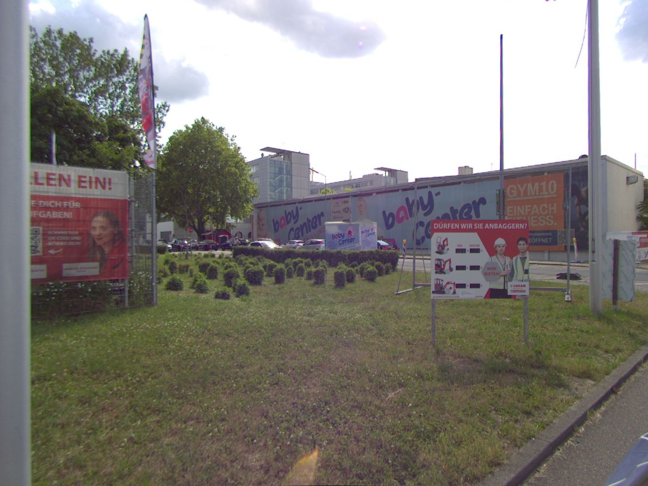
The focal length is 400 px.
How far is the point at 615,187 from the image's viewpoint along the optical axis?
96.5 feet

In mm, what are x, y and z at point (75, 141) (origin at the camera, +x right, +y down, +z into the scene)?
(-17438, -6875, 28506)

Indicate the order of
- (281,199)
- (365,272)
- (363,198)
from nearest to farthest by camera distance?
(365,272)
(363,198)
(281,199)

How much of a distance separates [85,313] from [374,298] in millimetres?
5876

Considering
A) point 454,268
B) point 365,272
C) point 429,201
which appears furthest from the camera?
point 429,201

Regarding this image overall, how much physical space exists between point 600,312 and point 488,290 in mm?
3044

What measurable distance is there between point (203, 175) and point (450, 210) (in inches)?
1629

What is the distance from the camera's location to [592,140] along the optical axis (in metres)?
6.90

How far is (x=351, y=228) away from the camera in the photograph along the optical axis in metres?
23.8

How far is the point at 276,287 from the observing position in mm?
11343

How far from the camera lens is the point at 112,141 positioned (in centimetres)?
2887

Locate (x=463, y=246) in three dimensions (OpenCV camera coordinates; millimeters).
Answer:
(1834, 45, 5246)

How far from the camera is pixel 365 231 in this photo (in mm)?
23543

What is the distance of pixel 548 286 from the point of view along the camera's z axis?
36.6 feet

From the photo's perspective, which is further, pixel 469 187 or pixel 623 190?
pixel 469 187

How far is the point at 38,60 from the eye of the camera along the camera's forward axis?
5.38 feet

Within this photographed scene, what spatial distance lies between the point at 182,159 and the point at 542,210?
5084 cm

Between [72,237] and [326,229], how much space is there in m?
19.6

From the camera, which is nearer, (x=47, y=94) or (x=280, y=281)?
(x=47, y=94)

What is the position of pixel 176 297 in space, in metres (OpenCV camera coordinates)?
(-2.80, 1.00, 7.70)

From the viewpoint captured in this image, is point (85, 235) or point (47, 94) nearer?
point (47, 94)

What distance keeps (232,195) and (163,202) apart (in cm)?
1110

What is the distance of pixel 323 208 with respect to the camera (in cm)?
5327
